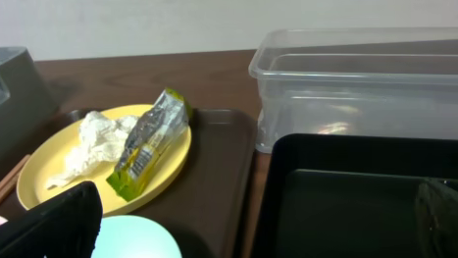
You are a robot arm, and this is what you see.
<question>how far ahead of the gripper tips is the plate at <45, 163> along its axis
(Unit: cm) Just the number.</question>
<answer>22.0</answer>
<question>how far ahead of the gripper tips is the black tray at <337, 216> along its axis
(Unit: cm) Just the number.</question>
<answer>13.8</answer>
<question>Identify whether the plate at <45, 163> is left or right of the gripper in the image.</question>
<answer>left</answer>
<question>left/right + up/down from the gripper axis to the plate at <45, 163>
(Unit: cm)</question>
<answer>left: 23.6, down: 15.3</answer>
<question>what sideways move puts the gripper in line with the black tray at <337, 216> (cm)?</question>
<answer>right: 7.6</answer>
